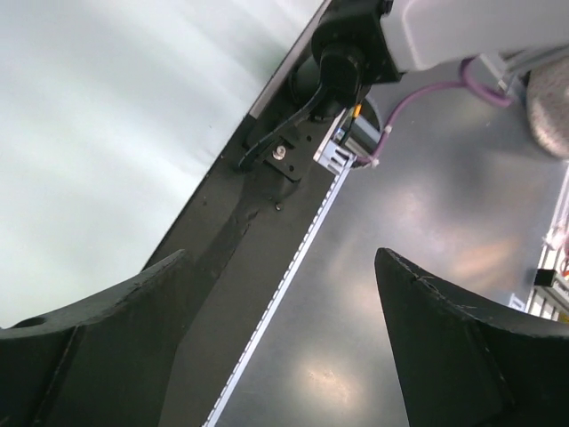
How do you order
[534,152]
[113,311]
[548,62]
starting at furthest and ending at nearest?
[534,152]
[548,62]
[113,311]

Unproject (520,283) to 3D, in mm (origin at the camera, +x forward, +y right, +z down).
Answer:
(525, 355, 102)

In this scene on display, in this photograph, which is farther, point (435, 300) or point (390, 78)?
point (390, 78)

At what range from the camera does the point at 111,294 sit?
0.095 m

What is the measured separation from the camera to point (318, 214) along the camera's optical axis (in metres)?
0.376

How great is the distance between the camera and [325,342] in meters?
0.369

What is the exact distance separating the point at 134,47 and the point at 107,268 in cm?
19.6

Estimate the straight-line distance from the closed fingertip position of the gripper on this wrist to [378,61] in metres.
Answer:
0.187

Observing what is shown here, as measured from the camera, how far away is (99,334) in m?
0.076

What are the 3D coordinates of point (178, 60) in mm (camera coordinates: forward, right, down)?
(325, -103, -147)

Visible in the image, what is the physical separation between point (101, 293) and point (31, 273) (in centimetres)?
22.2

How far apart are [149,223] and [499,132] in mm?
516

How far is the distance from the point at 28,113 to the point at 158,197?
4.58 inches

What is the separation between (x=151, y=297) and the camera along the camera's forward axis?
0.105 m

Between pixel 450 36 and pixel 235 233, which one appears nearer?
pixel 450 36

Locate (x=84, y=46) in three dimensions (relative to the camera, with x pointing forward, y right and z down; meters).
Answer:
(0.292, -0.172, -0.144)

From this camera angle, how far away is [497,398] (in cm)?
6.7

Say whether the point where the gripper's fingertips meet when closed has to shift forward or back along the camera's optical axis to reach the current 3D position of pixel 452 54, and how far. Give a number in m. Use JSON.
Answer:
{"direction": "forward", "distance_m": 0.082}

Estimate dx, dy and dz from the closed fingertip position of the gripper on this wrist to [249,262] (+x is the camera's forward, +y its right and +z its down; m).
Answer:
(0.189, -0.035, 0.028)

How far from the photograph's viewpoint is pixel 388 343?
40.5cm

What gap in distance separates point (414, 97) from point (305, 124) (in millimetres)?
177

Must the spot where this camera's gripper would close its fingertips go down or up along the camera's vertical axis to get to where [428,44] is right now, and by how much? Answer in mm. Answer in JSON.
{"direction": "up", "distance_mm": 134}

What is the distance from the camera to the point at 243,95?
35.1cm

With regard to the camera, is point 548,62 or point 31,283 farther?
point 548,62

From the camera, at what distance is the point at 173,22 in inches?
12.85

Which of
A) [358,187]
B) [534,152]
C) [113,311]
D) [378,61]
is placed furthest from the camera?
[534,152]

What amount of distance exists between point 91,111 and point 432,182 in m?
0.395
